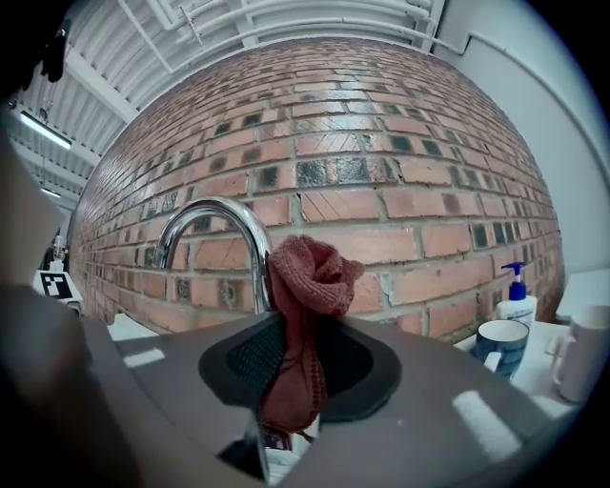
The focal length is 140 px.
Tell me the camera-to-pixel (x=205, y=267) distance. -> about 0.208 metres
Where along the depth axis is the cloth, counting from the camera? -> about 0.096 metres
